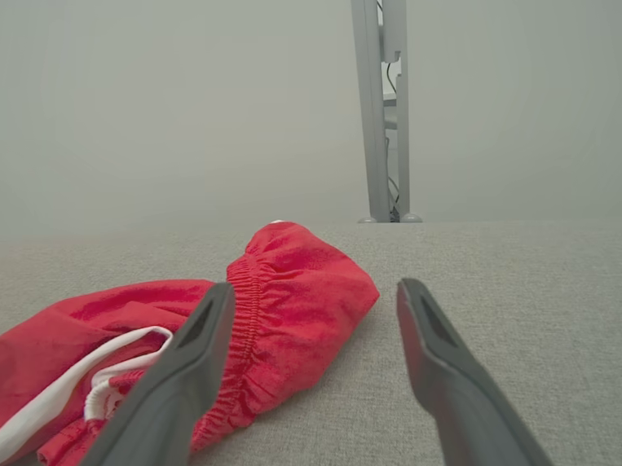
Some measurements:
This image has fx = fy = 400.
<question>What's the camera depth reading for the surface at (132,255) in millimeters?</question>
<answer>410</answer>
<question>Could you estimate how far the surface at (207,109) is from the camera in millimeters?</question>
<answer>668</answer>
<question>How far away from the viewer does the surface at (31,95) sit in millimeters?</question>
<answer>712</answer>
<question>I'm checking: the surface at (344,465) further than 100 mm from the camera?</question>
<answer>yes</answer>
<question>Estimate the distance between the camera and the surface at (412,112). Answer in millimeters.</question>
<answer>604</answer>
<question>What depth does the camera see the surface at (564,265) at in millimeters?</question>
<answer>294</answer>
